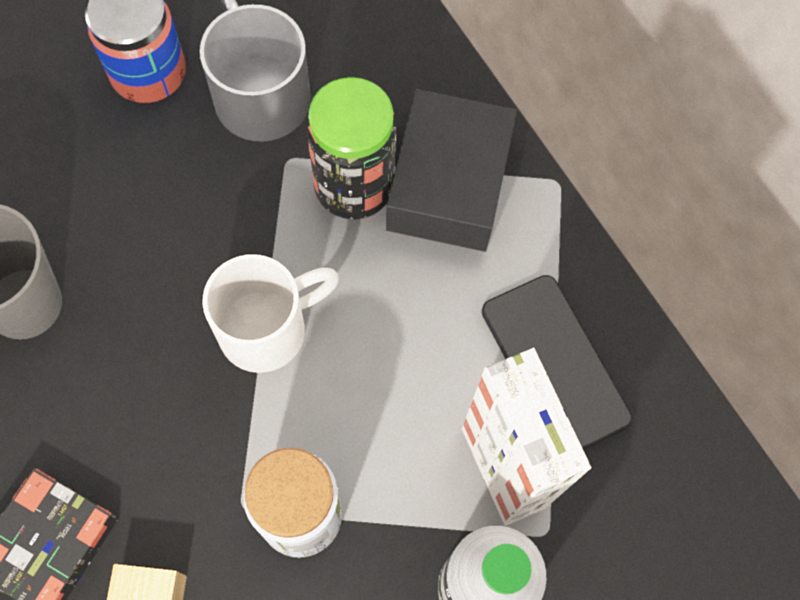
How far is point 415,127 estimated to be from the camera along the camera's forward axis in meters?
0.88

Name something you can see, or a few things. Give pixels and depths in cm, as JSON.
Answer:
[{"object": "mug", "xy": [256, 65], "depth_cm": 95.2}, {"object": "box", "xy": [450, 170], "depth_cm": 86.8}]

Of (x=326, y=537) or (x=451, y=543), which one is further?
(x=451, y=543)

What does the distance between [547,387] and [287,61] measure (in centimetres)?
44.1

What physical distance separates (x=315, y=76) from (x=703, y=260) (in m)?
0.65

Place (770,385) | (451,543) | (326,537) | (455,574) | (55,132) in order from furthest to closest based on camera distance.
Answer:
(770,385)
(55,132)
(451,543)
(326,537)
(455,574)

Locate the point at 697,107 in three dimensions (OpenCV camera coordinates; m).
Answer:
(0.344, -0.222, 1.199)

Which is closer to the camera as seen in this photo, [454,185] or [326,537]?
[326,537]

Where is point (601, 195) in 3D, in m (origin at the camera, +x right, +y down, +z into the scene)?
(0.302, -0.157, 1.556)

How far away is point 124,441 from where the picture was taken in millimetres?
840

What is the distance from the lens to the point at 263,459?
70.8 cm

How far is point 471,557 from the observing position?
0.68m

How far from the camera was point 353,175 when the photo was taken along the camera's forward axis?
0.82 m

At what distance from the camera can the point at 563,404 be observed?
2.788 feet

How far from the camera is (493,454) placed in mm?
756

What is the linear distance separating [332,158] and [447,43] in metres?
0.23

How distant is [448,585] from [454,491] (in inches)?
5.43

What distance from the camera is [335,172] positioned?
820 millimetres
